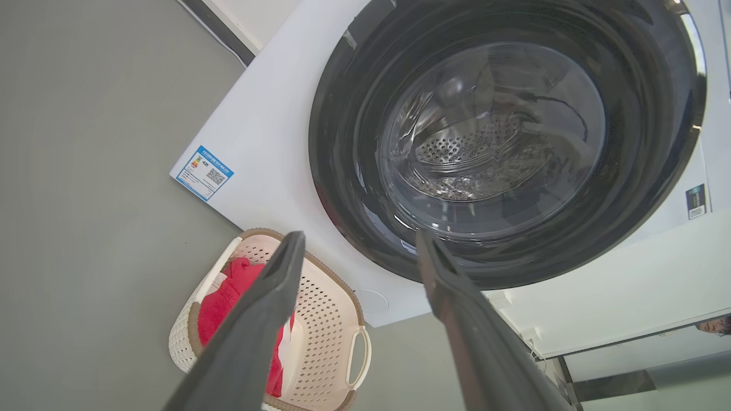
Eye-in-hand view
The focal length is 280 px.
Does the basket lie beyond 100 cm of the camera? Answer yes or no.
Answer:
No
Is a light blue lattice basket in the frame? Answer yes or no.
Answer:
No
